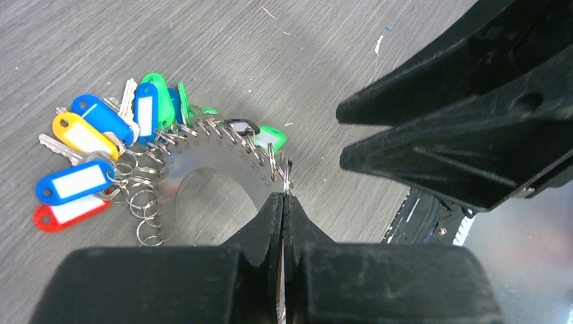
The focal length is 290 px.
In a horizontally flipped copy of this photo, which side of the yellow tag at (76, 133) would the green tag at (165, 114) be on: left or right?
left
If you stood beside the camera facing the same way as the lens, which side is the yellow tag at (76, 133) on, right or left?
left
Would swinging the camera left bring the blue tag at (68, 185) closer to the middle of the image?
yes
Does the left side of the frame lie nearer to the green tag at (165, 114) than the right side does?
yes
If this photo were cropped to just its right half, would most of the tagged key at (54, 217) survive the crop?
no
